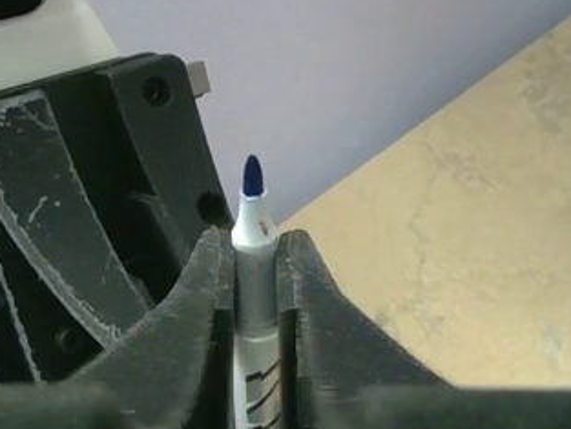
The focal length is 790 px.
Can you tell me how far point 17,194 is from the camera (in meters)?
0.17

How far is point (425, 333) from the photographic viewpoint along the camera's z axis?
60.3 centimetres

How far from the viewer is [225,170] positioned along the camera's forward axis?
77.8 centimetres

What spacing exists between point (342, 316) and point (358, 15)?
66.1 cm

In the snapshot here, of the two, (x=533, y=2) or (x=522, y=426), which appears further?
(x=533, y=2)

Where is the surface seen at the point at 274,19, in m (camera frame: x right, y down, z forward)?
(-0.010, -0.178, 0.707)

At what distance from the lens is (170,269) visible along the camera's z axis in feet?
0.62

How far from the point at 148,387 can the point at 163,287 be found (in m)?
0.12

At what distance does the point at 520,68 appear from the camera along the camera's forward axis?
28.78 inches

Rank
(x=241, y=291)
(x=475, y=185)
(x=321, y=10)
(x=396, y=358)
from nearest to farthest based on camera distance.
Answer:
(x=396, y=358), (x=241, y=291), (x=475, y=185), (x=321, y=10)

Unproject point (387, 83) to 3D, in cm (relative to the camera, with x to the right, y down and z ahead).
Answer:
(10.0, -13.0, 77.5)

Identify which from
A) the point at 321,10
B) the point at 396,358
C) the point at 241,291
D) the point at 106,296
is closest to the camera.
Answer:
the point at 396,358

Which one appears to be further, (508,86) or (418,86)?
(418,86)

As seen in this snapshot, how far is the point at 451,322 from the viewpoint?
59.6cm

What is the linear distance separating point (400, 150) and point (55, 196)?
0.60m

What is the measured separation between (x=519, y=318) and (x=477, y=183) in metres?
0.14

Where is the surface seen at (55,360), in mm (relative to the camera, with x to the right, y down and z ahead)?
(-56, 35, 194)

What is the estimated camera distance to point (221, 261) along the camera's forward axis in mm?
122

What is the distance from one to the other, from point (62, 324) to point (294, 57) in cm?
57.0

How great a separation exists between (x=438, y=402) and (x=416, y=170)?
2.293 feet

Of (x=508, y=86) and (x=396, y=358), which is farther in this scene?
(x=508, y=86)

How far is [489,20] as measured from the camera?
76.7 cm

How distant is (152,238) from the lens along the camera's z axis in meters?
0.19
